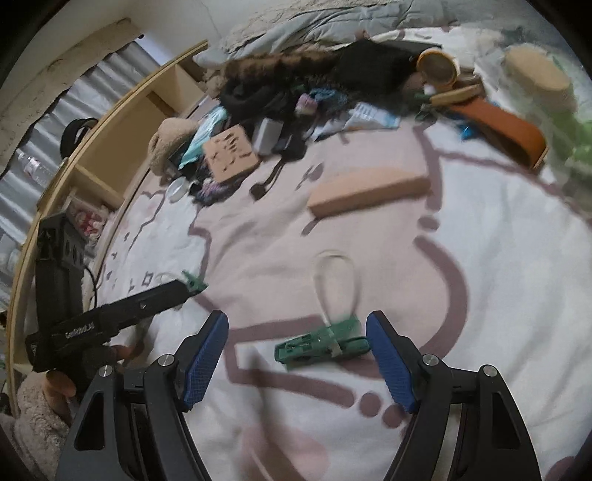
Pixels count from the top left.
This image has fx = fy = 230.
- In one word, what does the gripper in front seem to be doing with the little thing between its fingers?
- Grasping
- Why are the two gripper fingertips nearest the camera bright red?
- Those fingertips are actually blue, not red.
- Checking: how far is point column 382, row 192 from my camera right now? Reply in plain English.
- Point column 382, row 192 appears at a camera distance of 146 mm.
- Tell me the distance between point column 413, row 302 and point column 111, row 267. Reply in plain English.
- Between point column 413, row 302 and point column 111, row 267, the distance is 553 mm.
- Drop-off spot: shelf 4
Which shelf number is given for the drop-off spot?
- Shelf 4
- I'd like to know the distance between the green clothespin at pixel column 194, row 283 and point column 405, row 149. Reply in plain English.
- The distance from the green clothespin at pixel column 194, row 283 to point column 405, row 149 is 236 mm.
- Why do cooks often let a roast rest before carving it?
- Resting helps the meat hold on to its juices when it is cut.
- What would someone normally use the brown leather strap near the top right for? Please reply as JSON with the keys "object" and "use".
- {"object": "brown leather strap", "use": "fastening or holding something"}
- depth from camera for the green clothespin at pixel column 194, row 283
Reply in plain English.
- In camera coordinates, the green clothespin at pixel column 194, row 283 has a depth of 214 mm.
